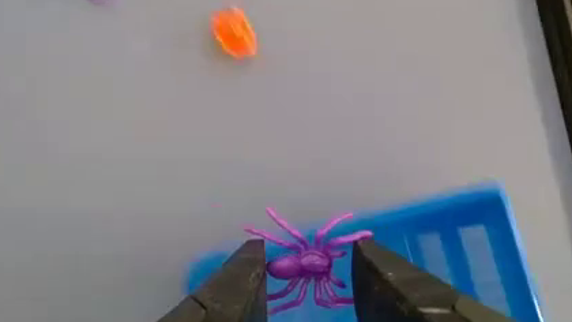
Where along the depth axis is pixel 500,19, counting from the camera?
Answer: About 33.2 centimeters
Depth difference? pixel 147,188 vs. pixel 328,265.
Answer: About 8.5 centimeters
Pixel 48,12 is less than 8.1 centimeters from camera, true?
Answer: No
between pixel 324,223 and pixel 379,228 which is further from camera
Answer: Pixel 324,223
Camera distance of pixel 25,304?
Answer: About 15.9 centimeters
distance pixel 25,304 and pixel 147,188
Answer: About 6.5 centimeters
Kindly provide the distance between pixel 324,223 and pixel 328,265.
Answer: About 12.0 centimeters
